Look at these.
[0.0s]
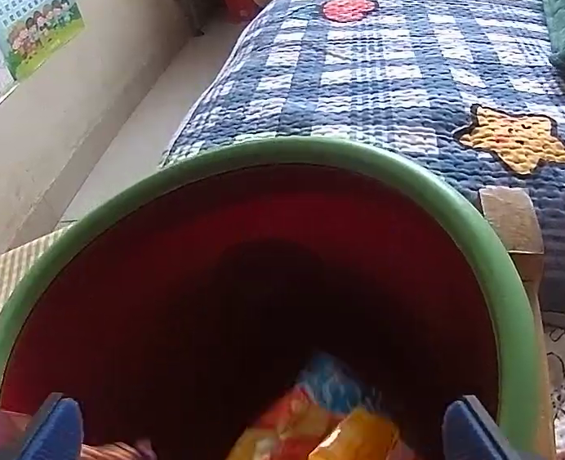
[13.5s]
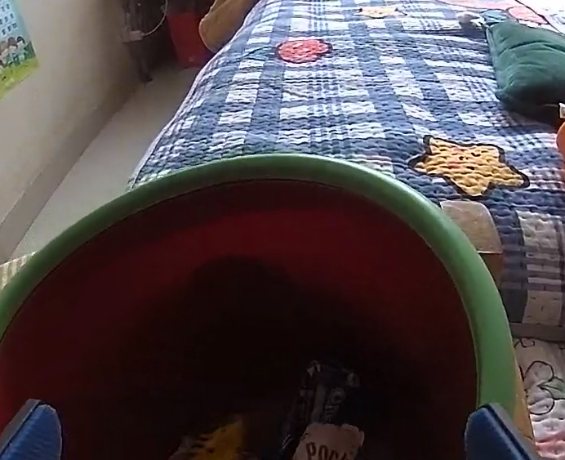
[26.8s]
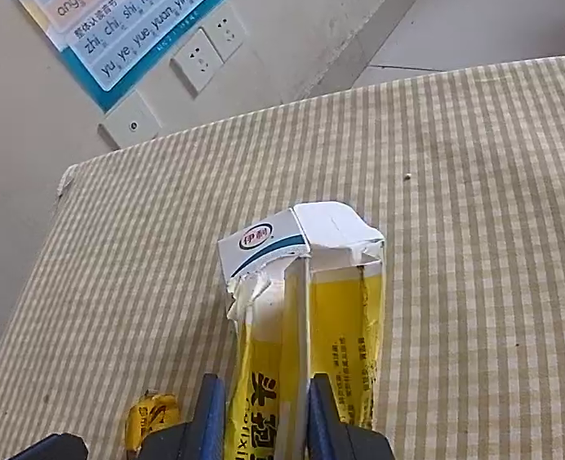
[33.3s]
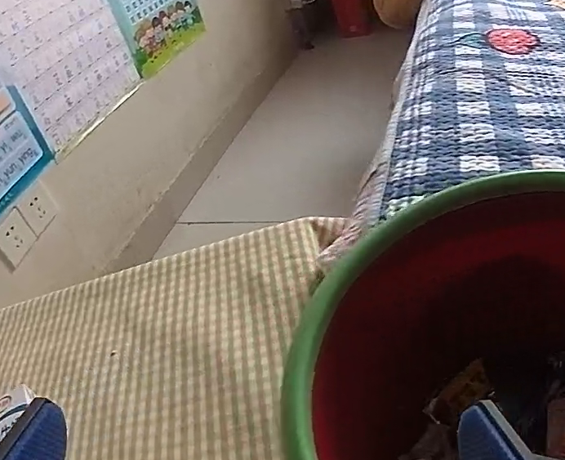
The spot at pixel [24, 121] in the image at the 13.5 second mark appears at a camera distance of fifty-five inches.
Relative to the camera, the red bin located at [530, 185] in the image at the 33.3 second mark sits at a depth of ten inches.
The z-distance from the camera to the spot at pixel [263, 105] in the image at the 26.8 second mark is forty inches.
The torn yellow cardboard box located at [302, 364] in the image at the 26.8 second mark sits five inches from the camera.
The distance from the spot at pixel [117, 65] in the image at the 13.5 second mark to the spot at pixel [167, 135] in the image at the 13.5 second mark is sixty-nine inches.
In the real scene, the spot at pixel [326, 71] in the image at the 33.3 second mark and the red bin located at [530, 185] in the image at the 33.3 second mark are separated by seventy-three inches, point to point.
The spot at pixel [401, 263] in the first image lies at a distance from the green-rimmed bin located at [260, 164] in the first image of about three inches.
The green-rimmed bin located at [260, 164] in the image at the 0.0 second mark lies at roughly ten inches from the camera.
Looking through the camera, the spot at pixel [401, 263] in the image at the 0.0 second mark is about ten inches away.
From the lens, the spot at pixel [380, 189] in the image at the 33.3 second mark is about seventeen inches away.
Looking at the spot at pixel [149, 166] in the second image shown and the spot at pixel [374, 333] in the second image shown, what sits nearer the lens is the spot at pixel [374, 333] in the second image shown.
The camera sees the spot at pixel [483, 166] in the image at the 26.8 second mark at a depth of twelve inches.
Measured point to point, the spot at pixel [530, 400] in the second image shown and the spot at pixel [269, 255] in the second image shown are eight inches apart.
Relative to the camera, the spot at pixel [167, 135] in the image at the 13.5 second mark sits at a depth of twenty inches.
